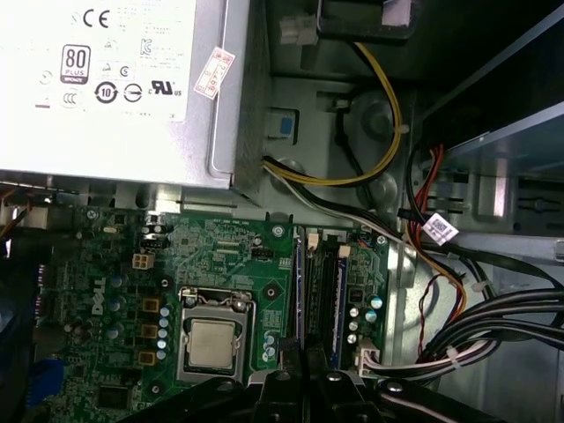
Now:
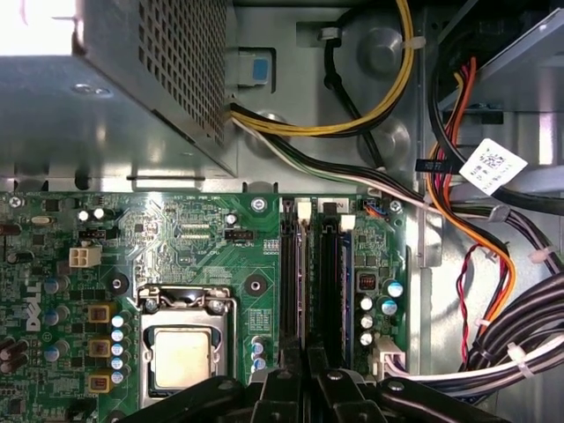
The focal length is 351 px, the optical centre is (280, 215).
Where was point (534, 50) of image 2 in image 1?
[478, 149]
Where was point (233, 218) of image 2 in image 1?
[259, 240]
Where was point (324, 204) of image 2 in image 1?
[328, 236]
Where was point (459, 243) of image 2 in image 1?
[429, 271]
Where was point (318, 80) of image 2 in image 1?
[330, 137]
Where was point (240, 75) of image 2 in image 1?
[270, 129]
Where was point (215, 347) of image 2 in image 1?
[237, 337]
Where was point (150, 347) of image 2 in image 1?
[187, 333]
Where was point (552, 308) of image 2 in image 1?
[479, 323]
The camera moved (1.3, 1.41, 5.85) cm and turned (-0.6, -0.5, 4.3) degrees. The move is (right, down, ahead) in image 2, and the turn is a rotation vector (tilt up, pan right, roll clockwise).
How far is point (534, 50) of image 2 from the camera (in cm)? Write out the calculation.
In image 1: (478, 149)
Lens distortion: small
Without the rotation = (478, 149) rotated by (0.6, 0.5, -4.3) degrees = (477, 130)
Parallax in y = 130 - 50 = 80 px
Pixels from centre = 130 - 215 = -85 px
Depth = (focal length × move down - pixels from centre × move ahead) / parallax = (351 × 1.41 - (-85) × 5.85) / 80 = (494.91 - (-497.25)) / 80 = 992.16 / 80 = 12.4 cm
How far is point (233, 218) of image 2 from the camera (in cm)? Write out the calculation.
In image 1: (259, 240)
Lens distortion: small
Without the rotation = (259, 240) rotated by (0.6, 0.5, -4.3) degrees = (264, 238)
Parallax in x = 264 - 233 = 31 px
Pixels from centre = 264 - 280 = -16 px
Depth = (focal length × move right - pixels from centre × move ahead) / parallax = (351 × 1.3 - (-16) × 5.85) / 31 = (456.3 - (-93.6)) / 31 = 549.9 / 31 = 17.7 cm
